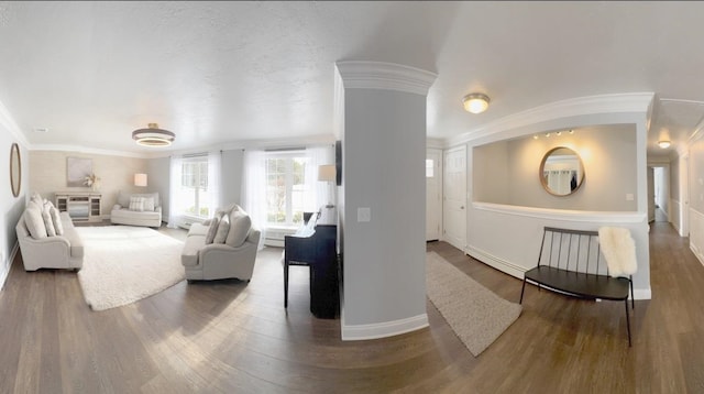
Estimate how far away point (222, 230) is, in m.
3.518
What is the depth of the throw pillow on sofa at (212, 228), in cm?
357.2
